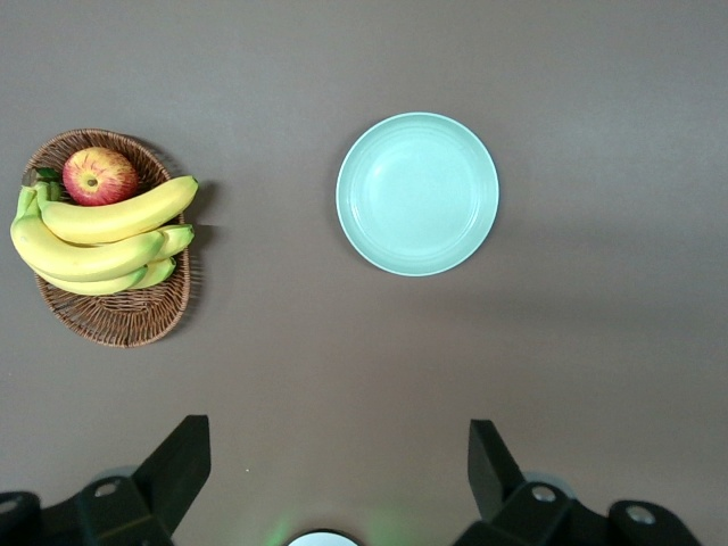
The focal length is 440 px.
Set the gripper width for the plate at <418, 193>: how wide is it? No need to be exact. Write numbers in words.
two hundred millimetres
please estimate depth for the plate at <418, 193>
No need to be exact. Write numbers in words.
five hundred sixty millimetres
